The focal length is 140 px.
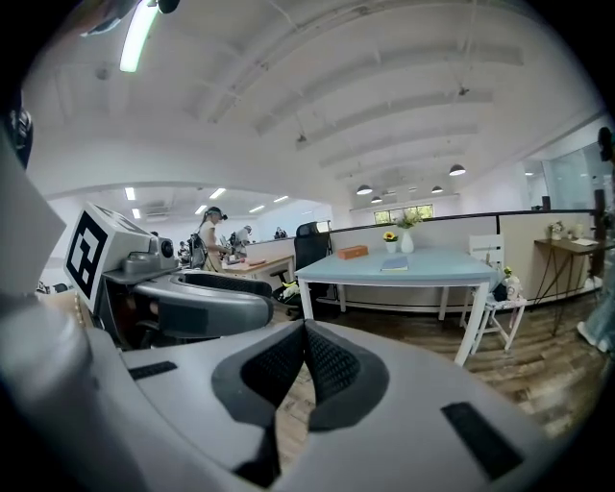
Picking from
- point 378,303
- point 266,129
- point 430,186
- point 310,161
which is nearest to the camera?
point 378,303

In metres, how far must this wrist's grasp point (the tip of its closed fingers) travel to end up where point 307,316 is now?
1.09

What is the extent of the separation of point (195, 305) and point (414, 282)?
827mm

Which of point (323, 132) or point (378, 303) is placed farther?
point (323, 132)

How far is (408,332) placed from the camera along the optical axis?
3.515ft

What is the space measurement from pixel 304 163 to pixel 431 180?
550.4cm

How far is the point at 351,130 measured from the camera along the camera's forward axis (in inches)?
126.25

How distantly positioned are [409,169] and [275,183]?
5415 mm

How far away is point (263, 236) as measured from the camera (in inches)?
226.26

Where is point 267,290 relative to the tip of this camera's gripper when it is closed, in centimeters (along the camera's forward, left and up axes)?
(4.8, 3.6, 0.7)

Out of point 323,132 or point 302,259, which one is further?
point 323,132

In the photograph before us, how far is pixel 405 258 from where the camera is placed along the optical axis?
0.82 meters

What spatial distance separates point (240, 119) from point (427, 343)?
4.46 meters

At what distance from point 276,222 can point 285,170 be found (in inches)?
102.50

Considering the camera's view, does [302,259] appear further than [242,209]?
No

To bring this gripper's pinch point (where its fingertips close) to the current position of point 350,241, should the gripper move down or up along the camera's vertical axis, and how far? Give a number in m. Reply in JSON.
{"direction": "up", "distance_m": 0.132}

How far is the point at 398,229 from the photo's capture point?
128.4 centimetres

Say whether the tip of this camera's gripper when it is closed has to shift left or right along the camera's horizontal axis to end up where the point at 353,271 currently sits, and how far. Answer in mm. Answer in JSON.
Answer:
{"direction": "right", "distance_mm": 288}

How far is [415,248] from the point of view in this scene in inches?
45.21

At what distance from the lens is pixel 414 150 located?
3.67 m

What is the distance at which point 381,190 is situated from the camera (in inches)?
241.02

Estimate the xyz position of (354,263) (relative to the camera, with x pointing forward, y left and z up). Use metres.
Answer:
(1.026, -0.345, -0.110)

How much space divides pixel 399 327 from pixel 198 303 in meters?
1.66

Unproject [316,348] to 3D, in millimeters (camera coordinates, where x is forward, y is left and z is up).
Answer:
(84, -6, -65)

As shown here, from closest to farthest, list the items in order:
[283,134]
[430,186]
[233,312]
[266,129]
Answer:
[233,312] < [266,129] < [283,134] < [430,186]

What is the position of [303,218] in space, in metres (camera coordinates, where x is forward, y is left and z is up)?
(6.100, 0.150, 1.281)

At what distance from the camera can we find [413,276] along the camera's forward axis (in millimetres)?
613
